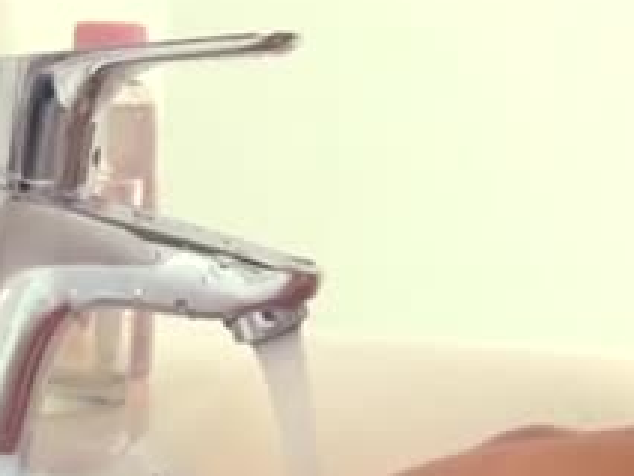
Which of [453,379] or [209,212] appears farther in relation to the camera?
[209,212]

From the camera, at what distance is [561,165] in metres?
1.11

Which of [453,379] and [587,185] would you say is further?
[587,185]

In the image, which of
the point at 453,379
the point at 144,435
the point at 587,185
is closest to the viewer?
the point at 144,435

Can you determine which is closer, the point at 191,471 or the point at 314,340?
the point at 191,471

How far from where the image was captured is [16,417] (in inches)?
20.5

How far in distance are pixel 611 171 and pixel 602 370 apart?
379 millimetres

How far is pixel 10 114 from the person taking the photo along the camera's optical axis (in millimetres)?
508

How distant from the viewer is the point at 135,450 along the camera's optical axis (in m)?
0.59

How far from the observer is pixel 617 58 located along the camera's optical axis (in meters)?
1.10

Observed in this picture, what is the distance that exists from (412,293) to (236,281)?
63 cm

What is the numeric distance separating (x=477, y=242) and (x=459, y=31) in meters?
0.13

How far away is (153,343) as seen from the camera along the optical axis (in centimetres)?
71

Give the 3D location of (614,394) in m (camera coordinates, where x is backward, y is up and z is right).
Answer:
(-0.73, -0.06, 0.12)

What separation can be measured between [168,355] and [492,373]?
0.45 ft

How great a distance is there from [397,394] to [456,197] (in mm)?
399

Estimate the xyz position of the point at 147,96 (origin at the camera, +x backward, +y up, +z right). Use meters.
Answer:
(-0.71, 0.06, -0.07)

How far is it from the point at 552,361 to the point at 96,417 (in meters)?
0.22

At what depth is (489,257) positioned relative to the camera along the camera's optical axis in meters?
1.12

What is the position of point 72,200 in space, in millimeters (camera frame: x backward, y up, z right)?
(-510, 11, -70)

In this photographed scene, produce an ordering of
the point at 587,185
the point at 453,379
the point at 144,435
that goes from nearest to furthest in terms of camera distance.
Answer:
the point at 144,435 → the point at 453,379 → the point at 587,185

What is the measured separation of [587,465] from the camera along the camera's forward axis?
0.44 m

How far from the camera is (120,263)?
19.8 inches
